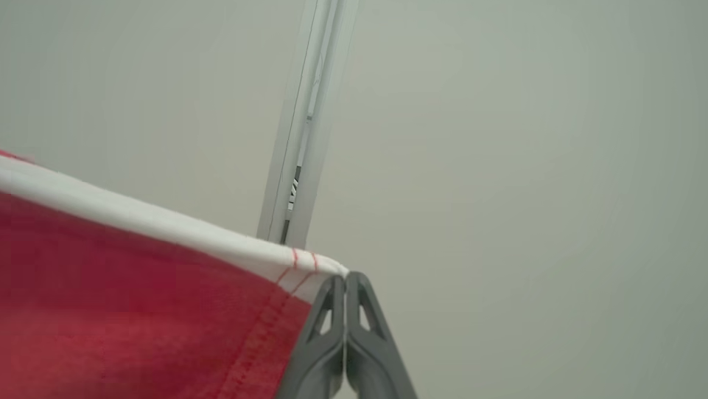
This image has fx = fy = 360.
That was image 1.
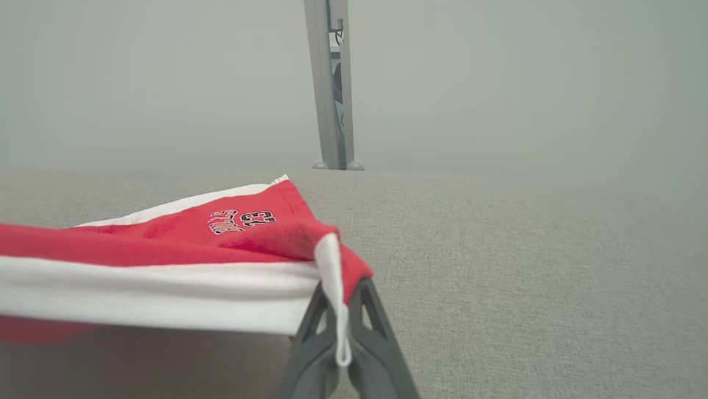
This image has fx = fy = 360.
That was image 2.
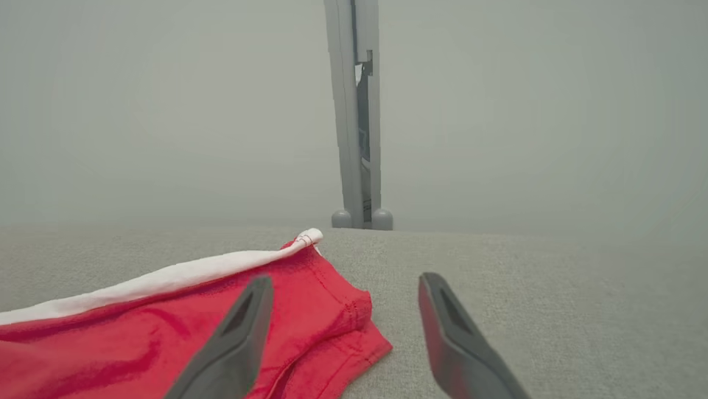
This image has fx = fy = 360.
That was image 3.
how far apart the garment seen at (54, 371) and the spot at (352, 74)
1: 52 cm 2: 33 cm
1

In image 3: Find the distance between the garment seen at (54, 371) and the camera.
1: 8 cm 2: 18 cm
2

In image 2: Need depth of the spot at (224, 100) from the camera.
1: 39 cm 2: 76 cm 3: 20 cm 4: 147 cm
2

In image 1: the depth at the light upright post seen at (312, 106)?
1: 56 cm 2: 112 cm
1

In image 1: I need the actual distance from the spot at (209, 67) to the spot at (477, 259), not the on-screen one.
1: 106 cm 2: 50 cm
2

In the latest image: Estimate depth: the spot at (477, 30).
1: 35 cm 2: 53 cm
2

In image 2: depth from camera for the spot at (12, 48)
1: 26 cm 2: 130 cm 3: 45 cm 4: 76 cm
4

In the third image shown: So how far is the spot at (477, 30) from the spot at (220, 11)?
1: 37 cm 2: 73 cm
1

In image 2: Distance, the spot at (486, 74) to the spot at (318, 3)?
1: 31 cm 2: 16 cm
1

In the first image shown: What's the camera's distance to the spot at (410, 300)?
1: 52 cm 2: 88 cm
1

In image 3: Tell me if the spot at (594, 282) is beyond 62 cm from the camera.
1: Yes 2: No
2

